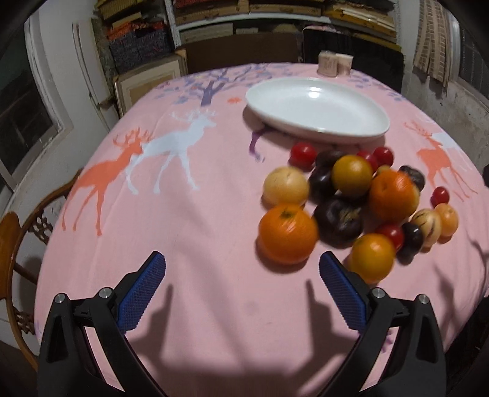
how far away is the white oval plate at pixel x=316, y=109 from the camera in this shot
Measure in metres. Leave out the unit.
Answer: 0.295
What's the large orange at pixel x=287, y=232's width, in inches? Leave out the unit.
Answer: 1.7
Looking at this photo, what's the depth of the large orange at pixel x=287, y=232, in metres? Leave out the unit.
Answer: 0.123
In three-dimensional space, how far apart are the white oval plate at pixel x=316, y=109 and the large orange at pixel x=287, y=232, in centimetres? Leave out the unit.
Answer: 27.6
